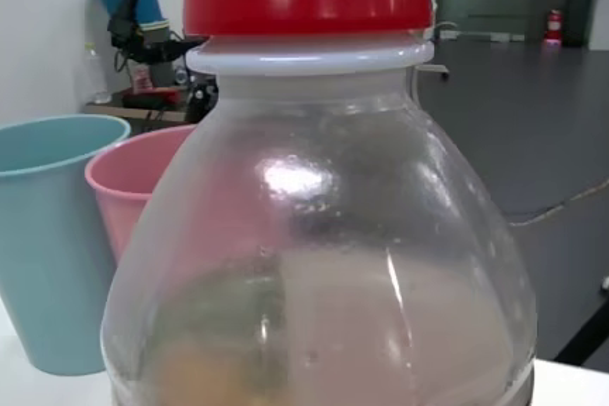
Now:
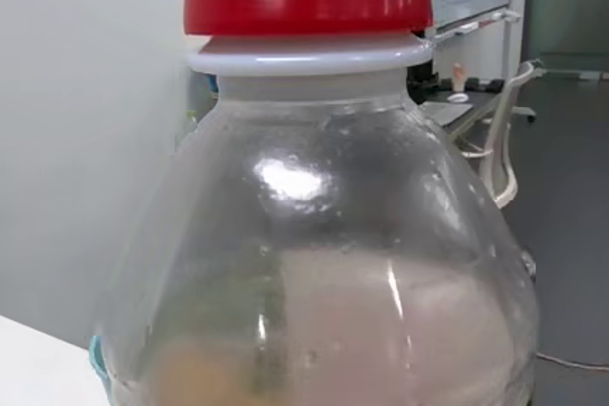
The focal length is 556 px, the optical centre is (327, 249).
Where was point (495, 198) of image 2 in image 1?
hidden
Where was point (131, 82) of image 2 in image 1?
[21, 7]
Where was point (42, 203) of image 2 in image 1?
out of view
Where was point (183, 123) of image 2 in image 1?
[83, 56]
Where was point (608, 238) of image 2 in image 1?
[514, 178]
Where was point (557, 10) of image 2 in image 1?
out of view
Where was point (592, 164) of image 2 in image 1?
[501, 114]
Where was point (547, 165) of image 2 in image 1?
[459, 116]
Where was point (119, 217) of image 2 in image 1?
hidden
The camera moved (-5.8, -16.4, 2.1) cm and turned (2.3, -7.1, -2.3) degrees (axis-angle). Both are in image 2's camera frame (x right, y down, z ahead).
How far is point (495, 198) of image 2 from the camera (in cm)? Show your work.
In image 1: hidden, so can't triangulate
Depth: about 238.4 cm
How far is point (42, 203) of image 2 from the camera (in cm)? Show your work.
In image 1: out of view, so can't triangulate
Depth: about 160.4 cm
